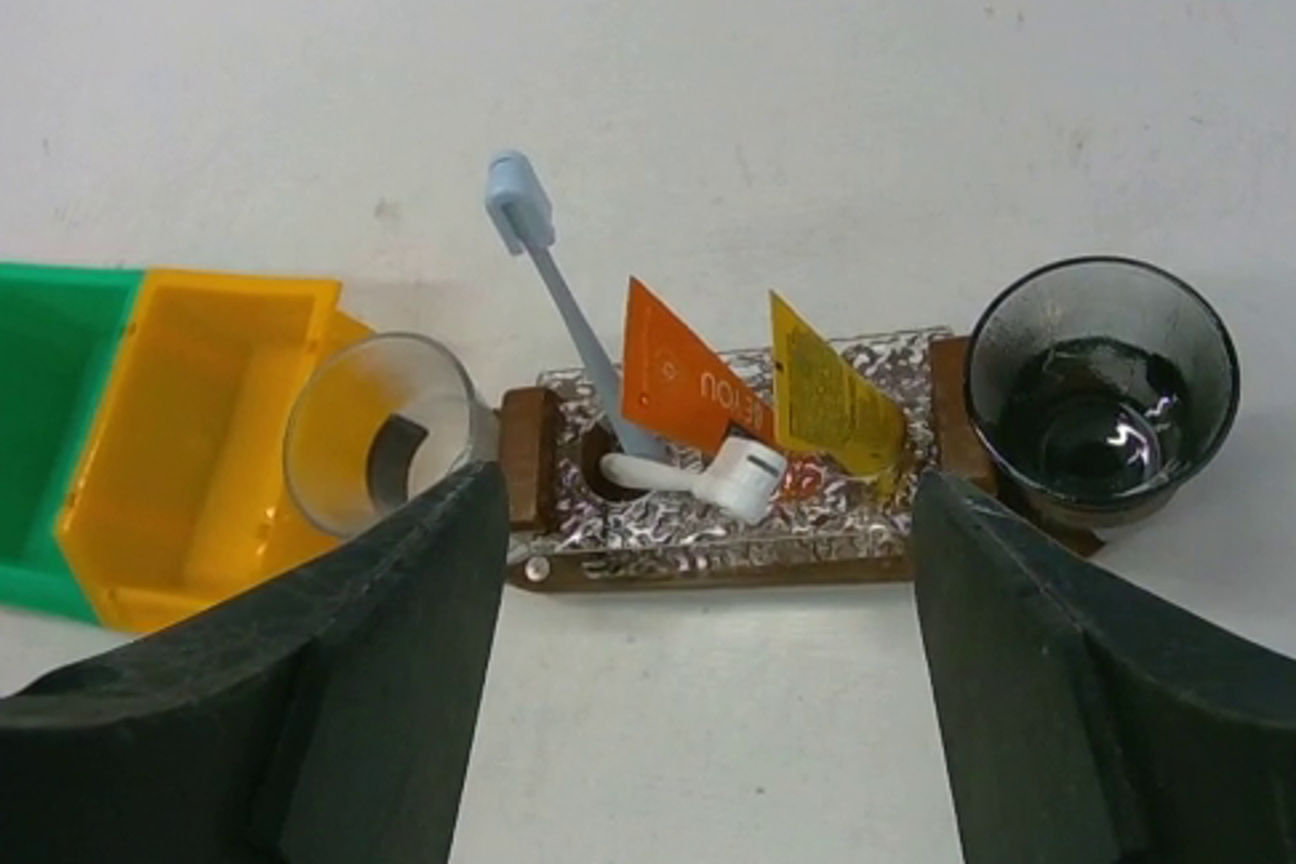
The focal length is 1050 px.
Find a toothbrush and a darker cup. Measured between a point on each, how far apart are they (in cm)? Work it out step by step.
Toothbrush: at (521, 206), depth ≈ 32.4 cm
Darker cup: at (1100, 364), depth ≈ 38.7 cm
Gap across the image ≈ 20.7 cm
Depth gap = 38.7 - 32.4 = 6.3 cm
Distance = √(gap across the image² + depth gap²) = √(20.7² + 6.3²) = 21.6 cm
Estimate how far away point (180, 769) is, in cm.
6.0
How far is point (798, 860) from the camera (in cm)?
43.1
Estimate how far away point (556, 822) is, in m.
0.465
